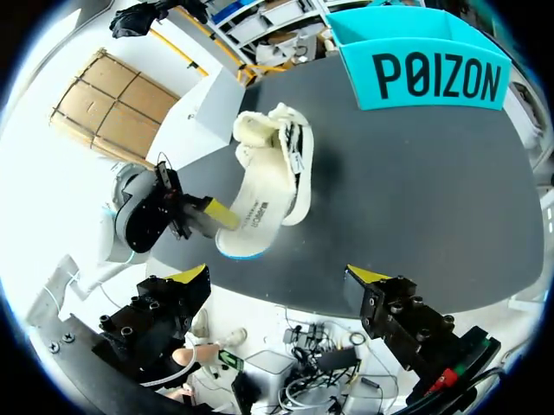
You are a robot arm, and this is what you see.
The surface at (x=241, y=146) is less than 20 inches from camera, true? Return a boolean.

true

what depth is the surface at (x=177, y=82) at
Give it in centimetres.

133.1 centimetres

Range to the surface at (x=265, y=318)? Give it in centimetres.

100.8 centimetres

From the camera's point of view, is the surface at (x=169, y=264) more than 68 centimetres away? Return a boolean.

false

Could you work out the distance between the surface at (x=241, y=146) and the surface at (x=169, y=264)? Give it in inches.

18.2 inches

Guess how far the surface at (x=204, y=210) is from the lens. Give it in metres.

0.192 metres

